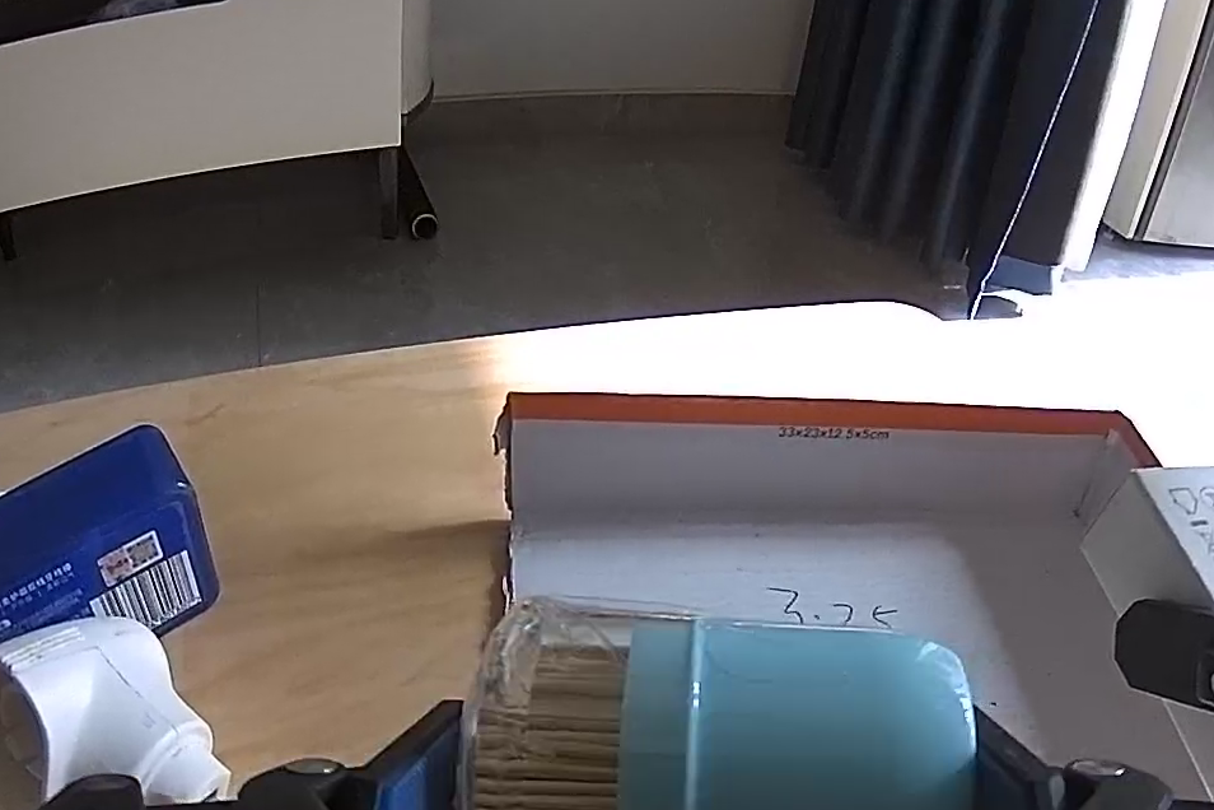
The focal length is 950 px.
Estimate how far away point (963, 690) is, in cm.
12.3
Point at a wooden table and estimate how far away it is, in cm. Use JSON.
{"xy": [306, 461], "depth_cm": 33.6}
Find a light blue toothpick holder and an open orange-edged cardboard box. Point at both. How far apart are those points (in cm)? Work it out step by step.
Light blue toothpick holder: pixel (751, 760), depth ≈ 11.1 cm
Open orange-edged cardboard box: pixel (815, 423), depth ≈ 32.5 cm
Difference across the image ≈ 6.6 cm
Depth difference = 32.5 − 11.1 = 21.4 cm
Distance = √(difference across the image² + depth difference²) = √(6.6² + 21.4²) = 22.4 cm
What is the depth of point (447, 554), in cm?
31.2
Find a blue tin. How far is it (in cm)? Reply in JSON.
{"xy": [70, 544], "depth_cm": 22.5}
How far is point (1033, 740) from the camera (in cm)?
28.1
